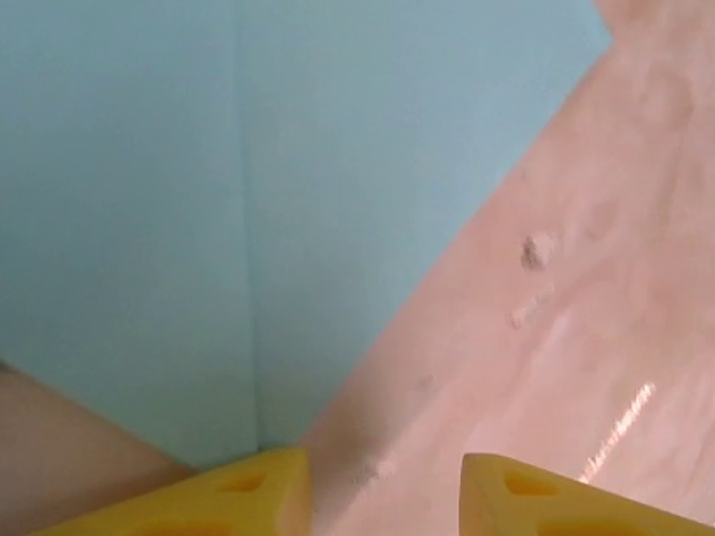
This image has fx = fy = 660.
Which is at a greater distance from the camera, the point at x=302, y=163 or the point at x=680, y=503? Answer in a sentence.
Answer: Measured from the camera, the farther of the point at x=302, y=163 and the point at x=680, y=503 is the point at x=680, y=503.
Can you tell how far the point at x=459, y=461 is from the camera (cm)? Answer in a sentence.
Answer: Seen from the camera, the point at x=459, y=461 lies at a depth of 11.5 centimeters.
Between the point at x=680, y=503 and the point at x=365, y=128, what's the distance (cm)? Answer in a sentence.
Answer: The estimated distance from the point at x=365, y=128 to the point at x=680, y=503 is 13.3 centimeters.
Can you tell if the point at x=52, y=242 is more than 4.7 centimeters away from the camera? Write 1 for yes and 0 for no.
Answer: 1
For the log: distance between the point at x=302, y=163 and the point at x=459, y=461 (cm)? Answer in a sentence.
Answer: The real-world distance between the point at x=302, y=163 and the point at x=459, y=461 is approximately 6.0 centimeters.
